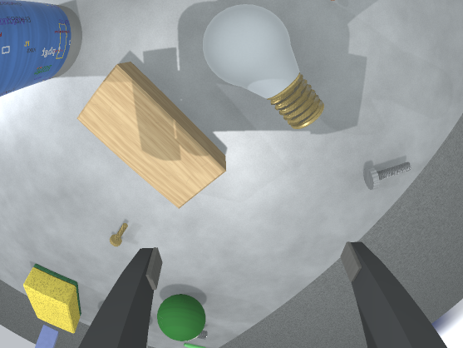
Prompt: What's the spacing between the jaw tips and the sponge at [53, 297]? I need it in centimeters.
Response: 28.2

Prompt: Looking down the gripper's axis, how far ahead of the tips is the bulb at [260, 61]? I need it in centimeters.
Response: 5.2

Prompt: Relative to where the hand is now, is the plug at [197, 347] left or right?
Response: left

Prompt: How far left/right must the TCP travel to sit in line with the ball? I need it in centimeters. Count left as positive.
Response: +6.2

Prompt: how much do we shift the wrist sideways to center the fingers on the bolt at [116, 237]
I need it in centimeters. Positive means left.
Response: +11.6

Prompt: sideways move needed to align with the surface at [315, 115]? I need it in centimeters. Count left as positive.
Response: -3.9

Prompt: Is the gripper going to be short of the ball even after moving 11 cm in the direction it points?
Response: no

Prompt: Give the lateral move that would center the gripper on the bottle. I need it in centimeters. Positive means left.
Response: +11.0

